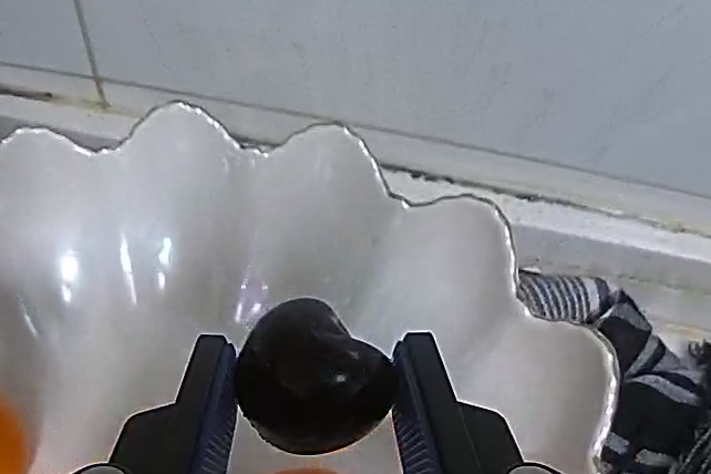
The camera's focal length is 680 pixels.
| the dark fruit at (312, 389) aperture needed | 27 mm |
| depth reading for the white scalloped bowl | 255 mm |
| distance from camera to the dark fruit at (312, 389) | 112 mm |
